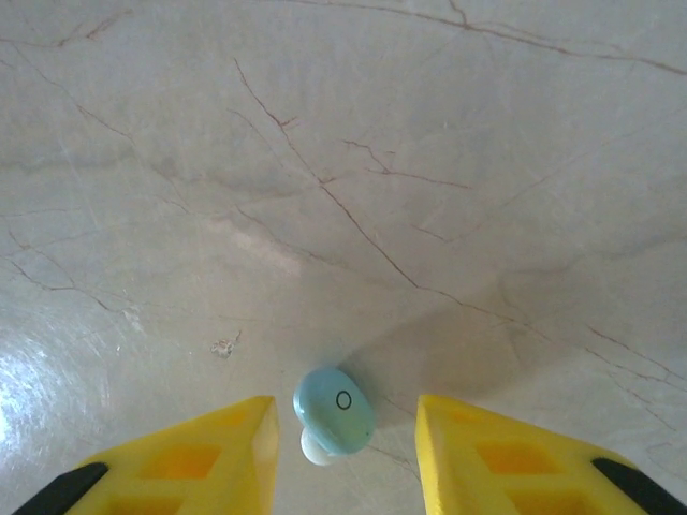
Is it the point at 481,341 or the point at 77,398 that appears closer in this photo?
the point at 481,341

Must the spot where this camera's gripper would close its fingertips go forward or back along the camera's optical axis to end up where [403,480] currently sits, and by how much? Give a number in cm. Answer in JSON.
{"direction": "forward", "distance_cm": 2.0}

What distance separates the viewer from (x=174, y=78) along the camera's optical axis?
91 mm

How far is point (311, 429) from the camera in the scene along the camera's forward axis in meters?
0.098

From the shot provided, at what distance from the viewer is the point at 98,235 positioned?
0.367ft

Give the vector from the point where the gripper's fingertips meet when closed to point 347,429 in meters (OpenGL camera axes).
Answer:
(0.001, -0.004, -0.003)

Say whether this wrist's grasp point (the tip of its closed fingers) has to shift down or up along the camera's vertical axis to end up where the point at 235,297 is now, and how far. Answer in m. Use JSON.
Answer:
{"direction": "up", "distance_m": 0.025}

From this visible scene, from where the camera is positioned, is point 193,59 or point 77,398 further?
point 77,398

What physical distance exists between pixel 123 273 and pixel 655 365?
127 mm

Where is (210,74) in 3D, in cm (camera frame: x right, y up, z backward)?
(-2.7, 3.9, -8.9)

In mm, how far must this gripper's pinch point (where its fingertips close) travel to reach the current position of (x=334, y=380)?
10

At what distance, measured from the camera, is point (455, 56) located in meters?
0.076

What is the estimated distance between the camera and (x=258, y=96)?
8.8 centimetres

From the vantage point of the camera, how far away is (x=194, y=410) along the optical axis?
0.409 ft

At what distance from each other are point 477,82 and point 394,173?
0.022 m

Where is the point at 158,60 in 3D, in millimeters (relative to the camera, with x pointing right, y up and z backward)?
(-39, 43, -91)

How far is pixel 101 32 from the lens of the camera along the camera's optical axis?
0.092 m

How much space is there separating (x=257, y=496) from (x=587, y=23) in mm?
98

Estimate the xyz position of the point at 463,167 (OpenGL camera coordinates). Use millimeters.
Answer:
(24, 18, -82)

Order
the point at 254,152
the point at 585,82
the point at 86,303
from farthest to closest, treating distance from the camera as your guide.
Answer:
the point at 86,303 → the point at 254,152 → the point at 585,82

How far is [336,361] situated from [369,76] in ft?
0.215

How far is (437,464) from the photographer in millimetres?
74

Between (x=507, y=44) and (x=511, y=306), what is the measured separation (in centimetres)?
5.0

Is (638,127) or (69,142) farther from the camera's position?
(69,142)

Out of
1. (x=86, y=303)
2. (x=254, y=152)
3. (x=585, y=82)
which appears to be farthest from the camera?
(x=86, y=303)

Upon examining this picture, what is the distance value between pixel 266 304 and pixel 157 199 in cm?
3.7

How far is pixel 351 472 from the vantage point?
11.6 cm
